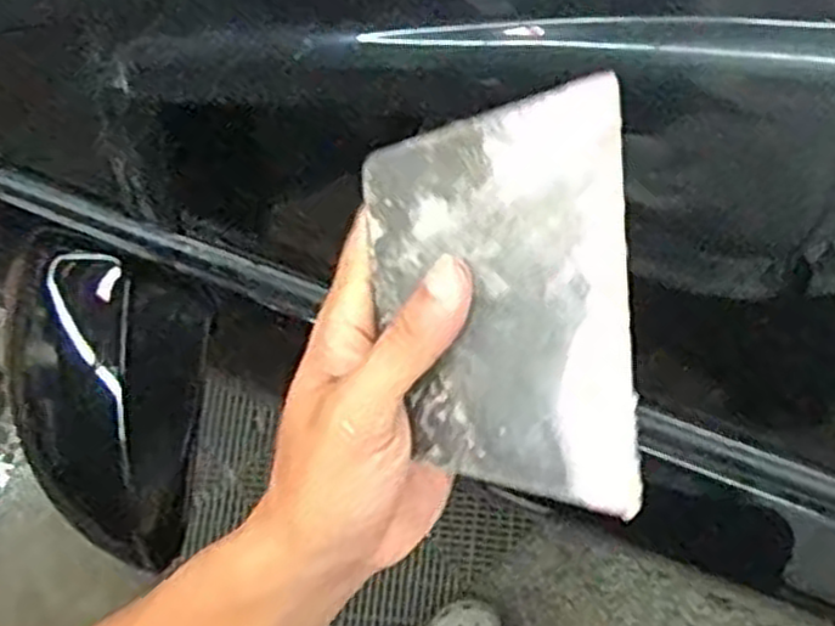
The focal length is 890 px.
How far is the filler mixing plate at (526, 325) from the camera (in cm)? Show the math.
Opposite edges: (597, 73), (622, 521)
Actual span: about 16.3 cm
Span in the image = sqrt((622 - 597)^2 + (521 - 73)^2) = 449 px
Depth = focal length * actual span / span in the image = 890 * 16.3 / 449 = 32.3 cm
